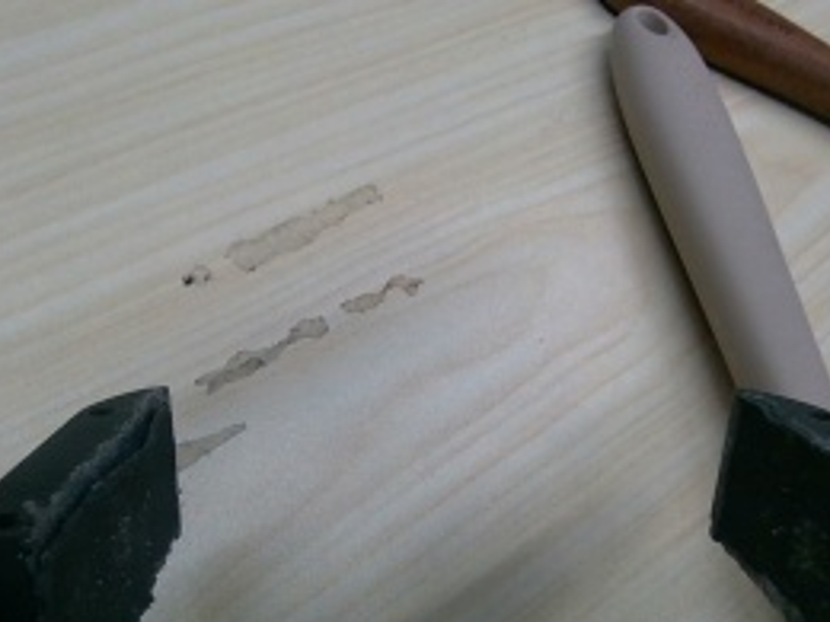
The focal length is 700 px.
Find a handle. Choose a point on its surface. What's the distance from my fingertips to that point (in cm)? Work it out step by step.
Where the fingertips would meet: pixel (445, 428), depth ≈ 11.4 cm
Handle: pixel (684, 138), depth ≈ 16.0 cm
Ahead = object depth − fingertip depth = 16.0 − 11.4 = 4.6 cm
Right of the fingertips ≈ 5.9 cm
Down from the fingertips ≈ -6.4 cm
Total distance = √(ahead² + right² + down²) = √(4.6² + 5.9² + (-6.4)²) = 9.8 cm
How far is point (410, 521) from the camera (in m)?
0.128
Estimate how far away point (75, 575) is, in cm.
6.9
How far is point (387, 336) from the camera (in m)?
0.145
